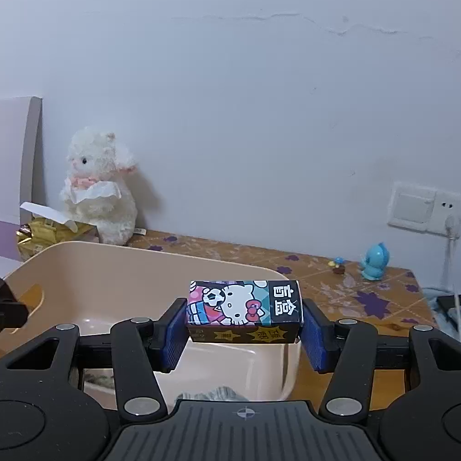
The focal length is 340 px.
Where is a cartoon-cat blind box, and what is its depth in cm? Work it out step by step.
Location: (223, 310)
Opposite edges: (187, 311), (302, 311)
Apparent size = 302 - 187 = 115 px
Actual size: about 4.2 cm
Distance from the camera = focal length * actual size / apparent size = 340 * 4.2 / 115 = 12.4 cm
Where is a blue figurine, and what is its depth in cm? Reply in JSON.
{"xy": [375, 260], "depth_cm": 58.0}
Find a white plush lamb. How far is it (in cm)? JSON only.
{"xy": [96, 194], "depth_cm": 55.9}
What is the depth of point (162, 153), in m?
0.649
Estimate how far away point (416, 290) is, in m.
0.573
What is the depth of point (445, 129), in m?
0.547
